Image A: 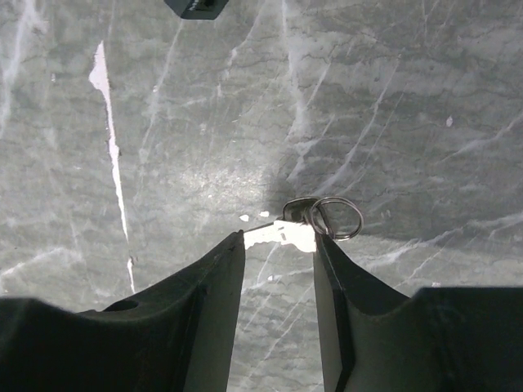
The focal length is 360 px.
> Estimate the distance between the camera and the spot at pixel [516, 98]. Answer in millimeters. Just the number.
114
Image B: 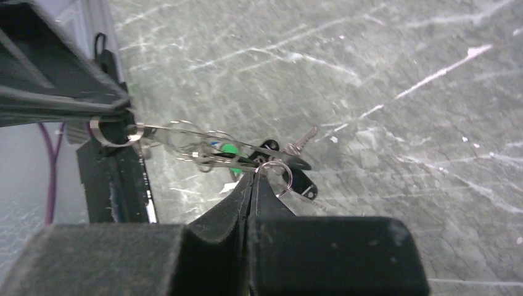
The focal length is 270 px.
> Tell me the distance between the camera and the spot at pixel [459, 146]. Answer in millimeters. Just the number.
252
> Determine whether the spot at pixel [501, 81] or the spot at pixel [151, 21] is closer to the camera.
spot at pixel [501, 81]
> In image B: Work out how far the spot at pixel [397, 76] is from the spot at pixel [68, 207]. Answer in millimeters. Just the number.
516
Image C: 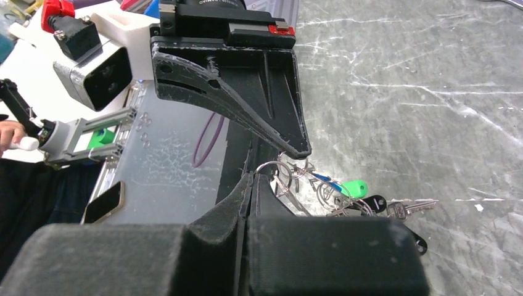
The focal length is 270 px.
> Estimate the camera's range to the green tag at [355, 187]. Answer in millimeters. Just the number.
358
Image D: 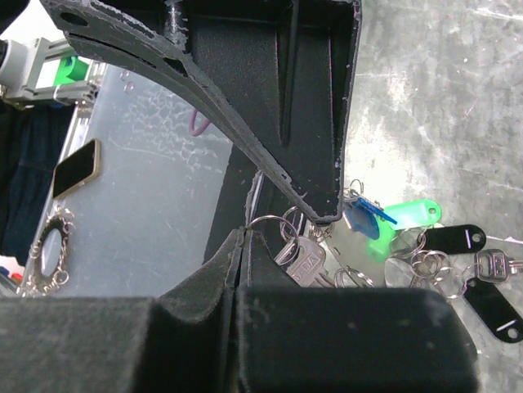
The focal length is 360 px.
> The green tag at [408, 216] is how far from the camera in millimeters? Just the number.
297
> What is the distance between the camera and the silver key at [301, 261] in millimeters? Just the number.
352
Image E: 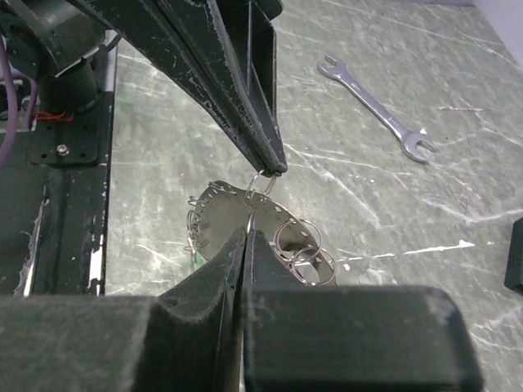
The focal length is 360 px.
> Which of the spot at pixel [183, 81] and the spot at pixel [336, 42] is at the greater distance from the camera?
spot at pixel [336, 42]
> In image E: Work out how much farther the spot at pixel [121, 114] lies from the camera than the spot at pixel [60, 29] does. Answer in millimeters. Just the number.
125
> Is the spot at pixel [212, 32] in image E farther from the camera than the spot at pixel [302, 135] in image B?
nope
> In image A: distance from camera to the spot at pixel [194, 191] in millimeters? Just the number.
175
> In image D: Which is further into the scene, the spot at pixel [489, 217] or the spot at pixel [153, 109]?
spot at pixel [153, 109]
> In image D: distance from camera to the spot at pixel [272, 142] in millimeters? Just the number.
129
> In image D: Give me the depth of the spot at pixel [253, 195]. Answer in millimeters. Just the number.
401
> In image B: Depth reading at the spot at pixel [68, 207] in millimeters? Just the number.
430
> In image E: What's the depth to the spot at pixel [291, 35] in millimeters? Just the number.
584
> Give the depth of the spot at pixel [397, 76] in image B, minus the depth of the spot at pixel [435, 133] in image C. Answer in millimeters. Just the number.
-53
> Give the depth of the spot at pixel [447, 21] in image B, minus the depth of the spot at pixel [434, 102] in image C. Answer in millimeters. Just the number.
-76
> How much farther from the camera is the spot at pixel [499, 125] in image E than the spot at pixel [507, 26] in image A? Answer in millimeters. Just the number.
452
